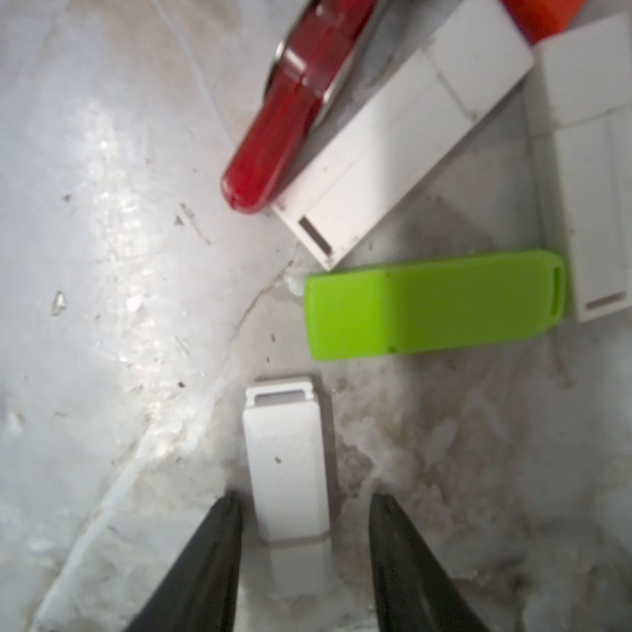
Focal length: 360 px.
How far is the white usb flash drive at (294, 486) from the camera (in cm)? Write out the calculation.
Real span ≈ 1.9 cm
Edge pixels: (252, 492), (326, 482)
Span in the image = √((326 - 252)² + (492 - 482)²) = 75 px
Distance = focal length × real span / span in the image = 360 × 1.9 / 75 = 9.1 cm
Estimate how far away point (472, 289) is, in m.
0.077
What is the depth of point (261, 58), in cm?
7.3
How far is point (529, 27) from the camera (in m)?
0.071
